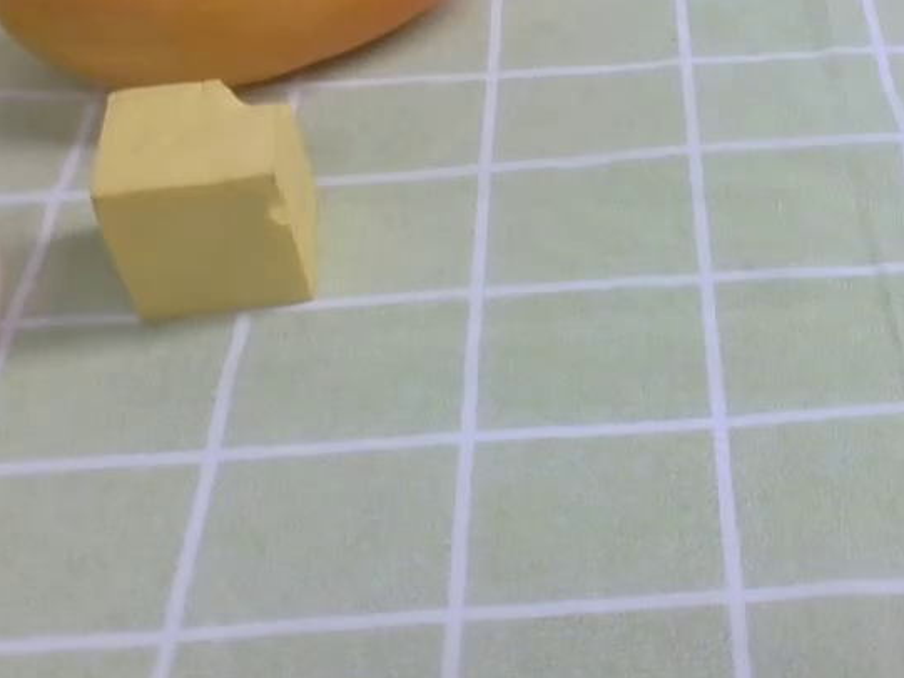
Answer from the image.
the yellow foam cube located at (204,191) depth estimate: 29.6cm
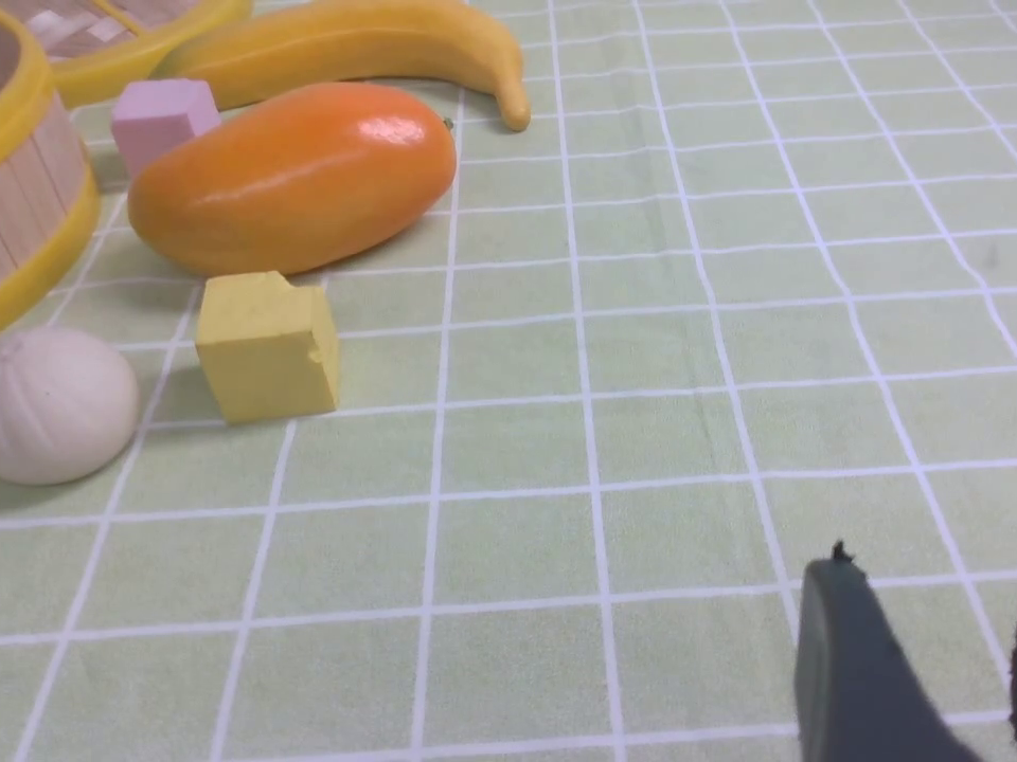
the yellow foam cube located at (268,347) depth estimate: 29.6cm
